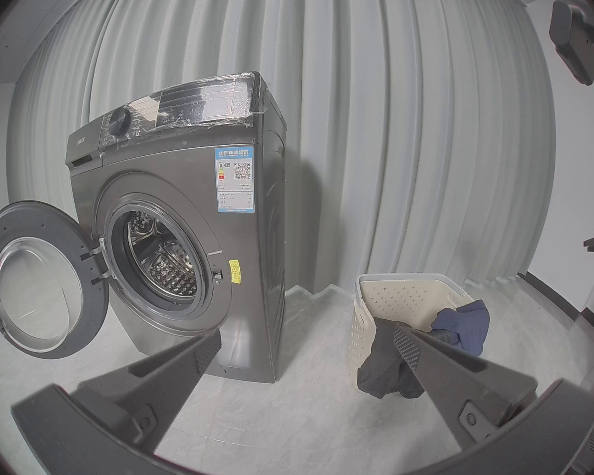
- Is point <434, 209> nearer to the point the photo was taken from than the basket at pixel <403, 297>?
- No
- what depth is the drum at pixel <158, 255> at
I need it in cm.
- 63.2 cm
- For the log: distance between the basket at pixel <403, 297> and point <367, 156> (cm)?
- 61.7 cm
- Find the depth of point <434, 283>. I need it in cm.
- 57.6 cm
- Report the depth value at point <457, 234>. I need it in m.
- 0.845 m
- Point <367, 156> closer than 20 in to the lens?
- No
